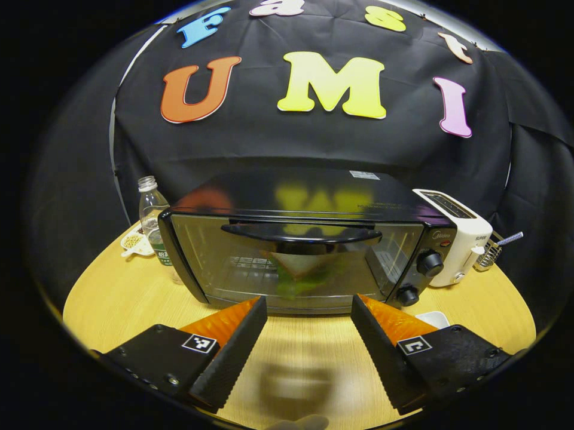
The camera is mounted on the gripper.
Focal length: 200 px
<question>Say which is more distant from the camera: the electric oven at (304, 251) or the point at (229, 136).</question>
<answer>That would be the point at (229, 136).</answer>
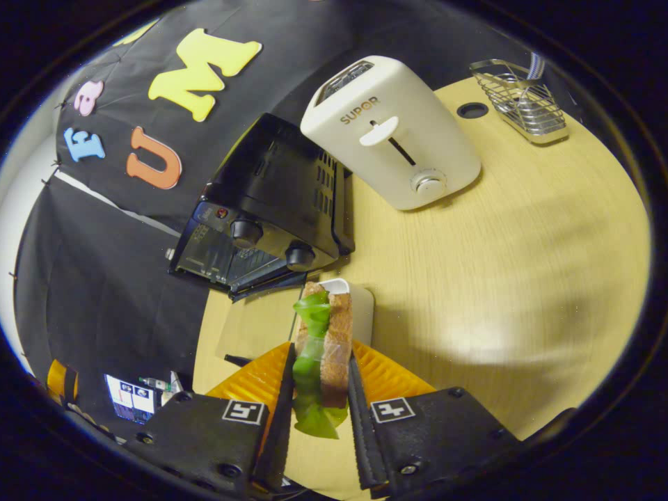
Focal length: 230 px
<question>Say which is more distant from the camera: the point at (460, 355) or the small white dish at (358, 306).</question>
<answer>That would be the small white dish at (358, 306).</answer>
